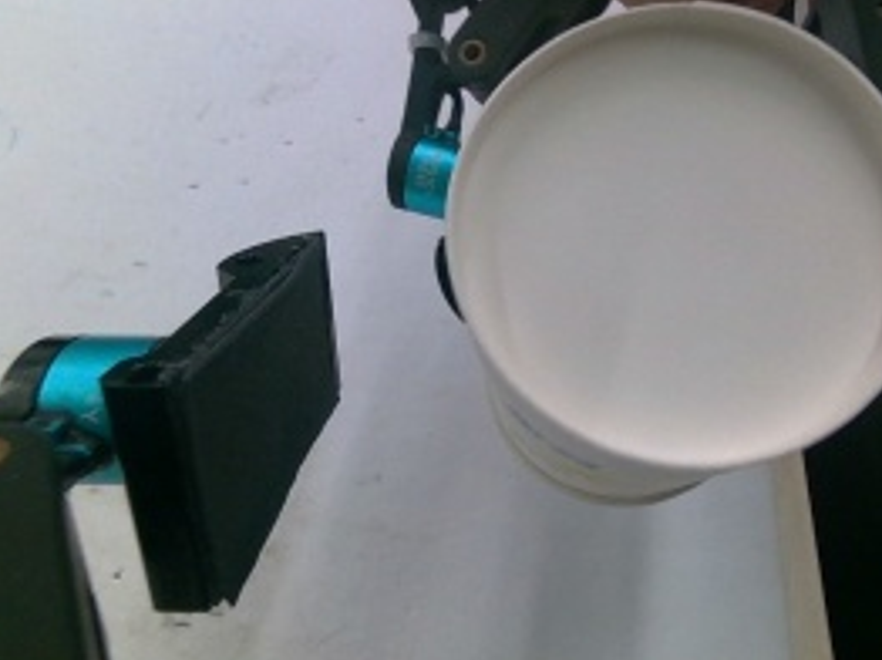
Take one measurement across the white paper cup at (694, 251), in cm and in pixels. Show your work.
Physical size ≈ 4.9 cm
Endpoints: (615, 13), (764, 460)
Apparent size = √((764 - 615)² + (460 - 13)²) = 471 px
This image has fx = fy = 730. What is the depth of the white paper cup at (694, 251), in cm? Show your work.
Depth = focal length · physical size / apparent size = 730 · 4.9 / 471 = 7.6 cm
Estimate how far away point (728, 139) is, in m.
0.079
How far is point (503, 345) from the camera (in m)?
0.075
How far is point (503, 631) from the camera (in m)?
0.193
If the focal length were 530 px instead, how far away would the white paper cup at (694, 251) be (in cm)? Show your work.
Depth = focal length · physical size / apparent size = 530 · 4.9 / 471 = 5.5 cm
